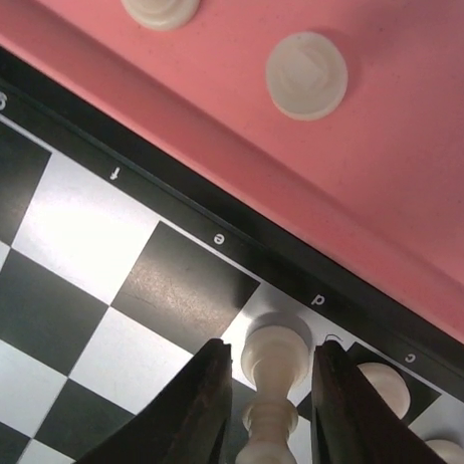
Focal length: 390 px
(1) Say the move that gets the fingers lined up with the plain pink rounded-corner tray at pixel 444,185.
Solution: Right 1.8 inches and up 1.3 inches
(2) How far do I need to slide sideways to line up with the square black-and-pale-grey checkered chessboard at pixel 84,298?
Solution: Left 2.2 inches
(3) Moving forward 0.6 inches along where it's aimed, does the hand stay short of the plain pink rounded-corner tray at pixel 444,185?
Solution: Yes
